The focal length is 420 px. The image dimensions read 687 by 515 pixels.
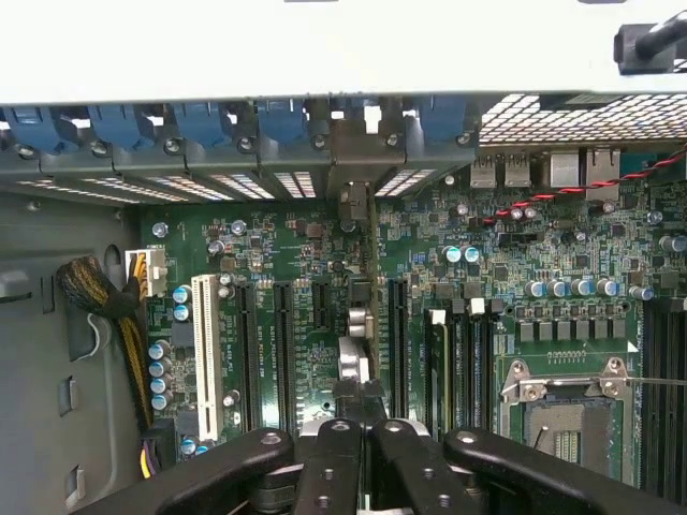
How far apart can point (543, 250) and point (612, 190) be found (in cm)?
4.5

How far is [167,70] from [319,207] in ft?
0.500

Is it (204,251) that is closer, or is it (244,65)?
(244,65)

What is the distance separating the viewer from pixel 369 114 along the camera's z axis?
0.383ft

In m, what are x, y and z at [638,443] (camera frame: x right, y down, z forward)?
(0.170, 0.104, 0.240)

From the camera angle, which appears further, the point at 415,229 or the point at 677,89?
the point at 415,229

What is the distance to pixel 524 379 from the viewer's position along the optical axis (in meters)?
0.234

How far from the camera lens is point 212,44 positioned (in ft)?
0.247

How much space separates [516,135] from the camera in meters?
0.182

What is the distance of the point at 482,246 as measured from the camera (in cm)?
23.1

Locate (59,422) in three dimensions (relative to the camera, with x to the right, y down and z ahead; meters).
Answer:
(-0.112, 0.063, 0.165)

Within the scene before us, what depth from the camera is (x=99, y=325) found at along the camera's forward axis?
0.184m

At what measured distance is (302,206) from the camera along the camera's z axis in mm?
227

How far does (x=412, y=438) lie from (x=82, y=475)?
15.6cm

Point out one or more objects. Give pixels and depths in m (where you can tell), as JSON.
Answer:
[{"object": "gpu", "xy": [359, 321]}, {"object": "motherboard", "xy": [515, 258], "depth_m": 0.231}]

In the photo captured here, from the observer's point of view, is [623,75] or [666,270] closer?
[623,75]

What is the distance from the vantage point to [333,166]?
0.408ft
